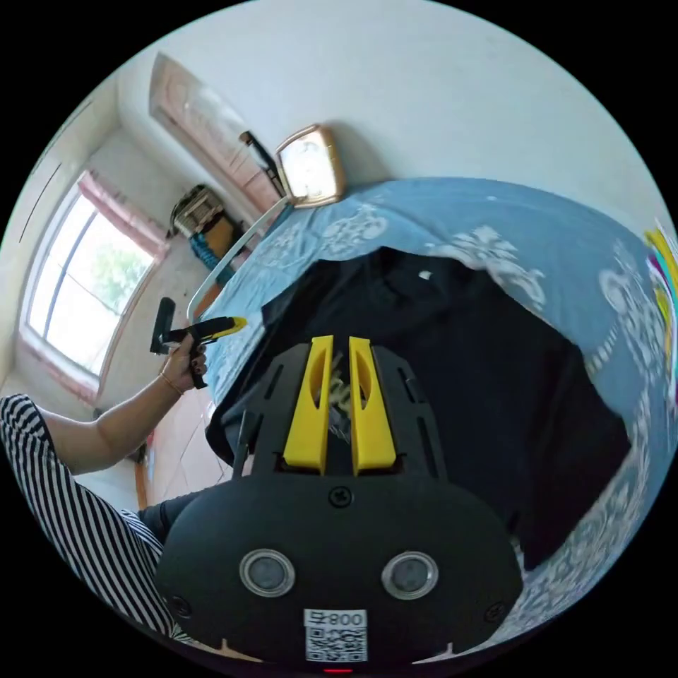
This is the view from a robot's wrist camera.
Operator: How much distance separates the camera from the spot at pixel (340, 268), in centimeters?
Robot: 51.8 cm from the camera.
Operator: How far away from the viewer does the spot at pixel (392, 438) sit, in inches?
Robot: Around 2.6 in.
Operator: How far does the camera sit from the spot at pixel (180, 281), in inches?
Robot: That's 80.3 in.
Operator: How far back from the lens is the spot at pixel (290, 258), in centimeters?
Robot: About 70.7 cm from the camera.
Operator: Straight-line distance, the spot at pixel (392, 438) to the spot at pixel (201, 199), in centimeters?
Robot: Estimated: 228.3 cm.
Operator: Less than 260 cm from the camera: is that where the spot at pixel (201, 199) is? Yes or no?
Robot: Yes
